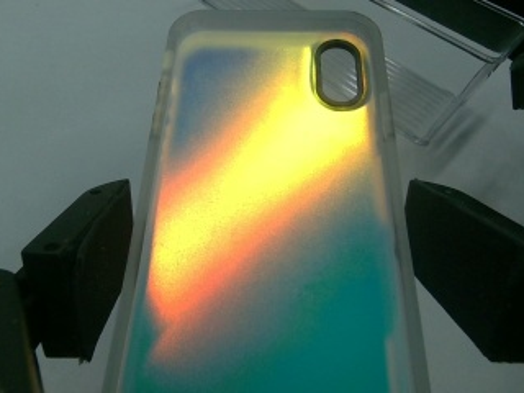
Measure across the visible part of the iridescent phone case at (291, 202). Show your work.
True span ≈ 6.6 cm
Edges: (140, 202), (400, 202)
Span in the image = 400 - 140 = 260 px
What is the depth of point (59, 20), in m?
0.28
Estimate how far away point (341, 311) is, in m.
0.08
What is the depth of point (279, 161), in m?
0.09
